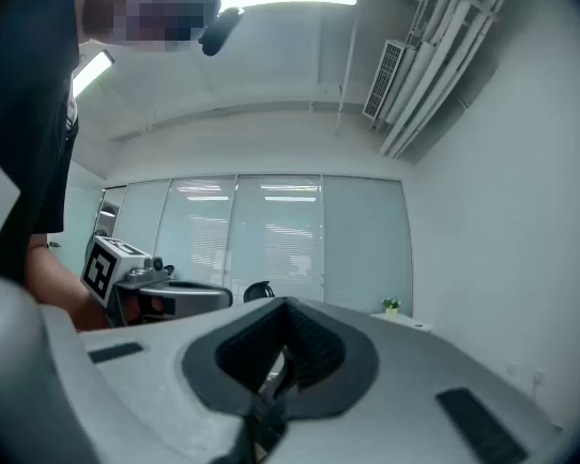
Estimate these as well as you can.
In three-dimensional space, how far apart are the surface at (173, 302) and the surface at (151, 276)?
Approximately 7.1 centimetres
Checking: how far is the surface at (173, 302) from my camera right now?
Approximately 15.6 centimetres
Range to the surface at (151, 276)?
Approximately 18.5 centimetres
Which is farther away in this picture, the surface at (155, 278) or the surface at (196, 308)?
The surface at (155, 278)
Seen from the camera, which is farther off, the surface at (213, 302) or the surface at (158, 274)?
The surface at (158, 274)
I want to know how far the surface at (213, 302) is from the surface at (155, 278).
Approximately 10.6 centimetres
